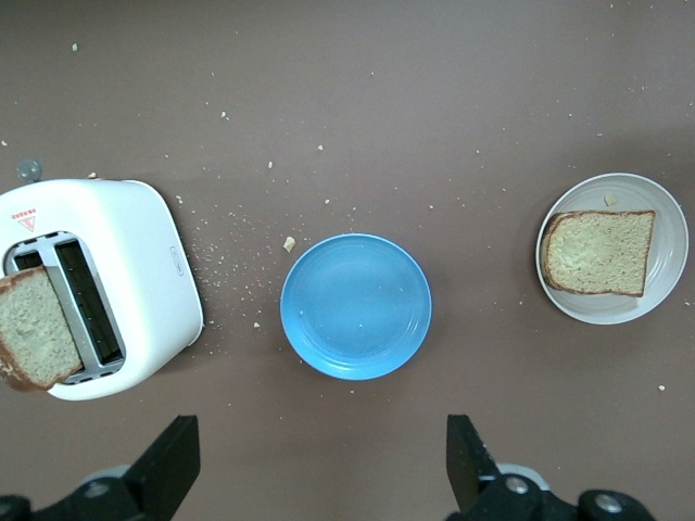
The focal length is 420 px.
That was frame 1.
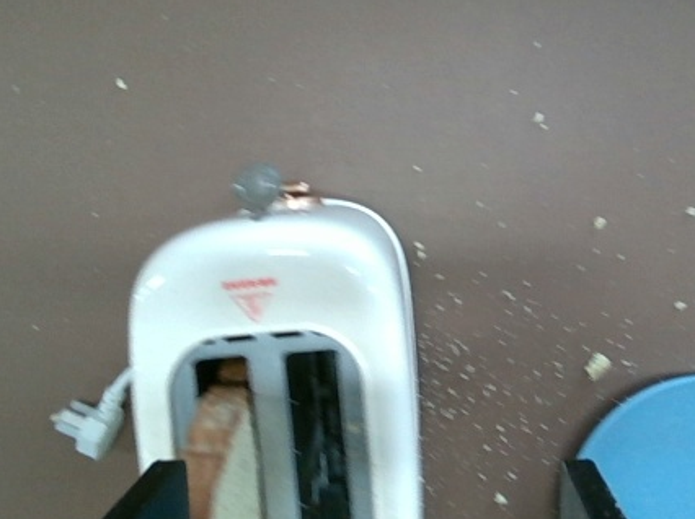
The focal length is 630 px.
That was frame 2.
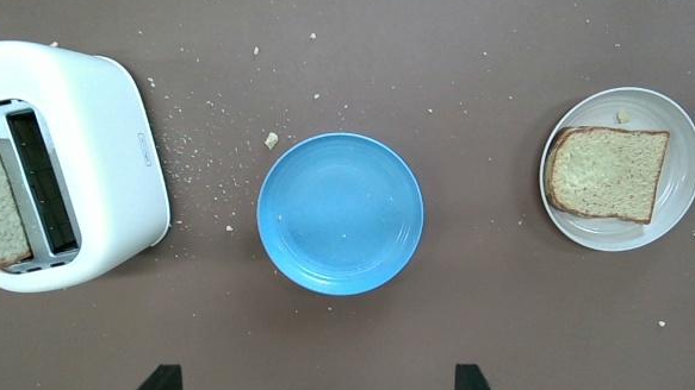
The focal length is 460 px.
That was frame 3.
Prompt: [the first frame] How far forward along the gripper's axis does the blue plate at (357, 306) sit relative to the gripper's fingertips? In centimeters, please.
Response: approx. 40.3cm

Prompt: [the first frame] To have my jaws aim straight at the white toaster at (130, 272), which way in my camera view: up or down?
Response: up

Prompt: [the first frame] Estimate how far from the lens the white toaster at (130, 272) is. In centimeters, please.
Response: approx. 41.8cm

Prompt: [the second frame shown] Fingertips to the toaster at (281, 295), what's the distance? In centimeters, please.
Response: approx. 13.4cm

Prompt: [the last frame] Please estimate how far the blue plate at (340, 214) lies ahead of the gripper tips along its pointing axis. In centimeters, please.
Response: approx. 40.6cm

